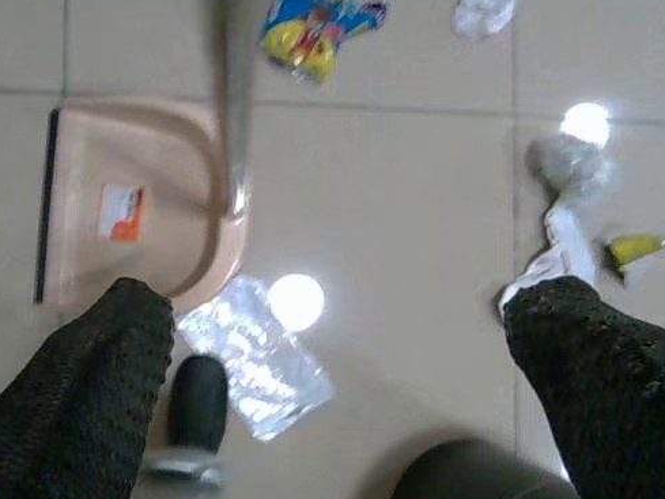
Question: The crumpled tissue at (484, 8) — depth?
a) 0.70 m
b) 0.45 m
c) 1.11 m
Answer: a) 0.70 m

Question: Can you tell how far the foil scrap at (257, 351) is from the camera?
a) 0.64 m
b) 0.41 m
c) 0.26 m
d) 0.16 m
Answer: a) 0.64 m

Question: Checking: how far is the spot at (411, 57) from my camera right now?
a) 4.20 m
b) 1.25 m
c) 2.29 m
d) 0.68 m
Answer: d) 0.68 m

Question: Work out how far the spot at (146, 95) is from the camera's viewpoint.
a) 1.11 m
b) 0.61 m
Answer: b) 0.61 m

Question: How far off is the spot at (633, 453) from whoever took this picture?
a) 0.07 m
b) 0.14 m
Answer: a) 0.07 m

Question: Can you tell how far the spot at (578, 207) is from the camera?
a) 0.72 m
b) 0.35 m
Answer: a) 0.72 m

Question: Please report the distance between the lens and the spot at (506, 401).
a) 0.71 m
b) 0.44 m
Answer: a) 0.71 m

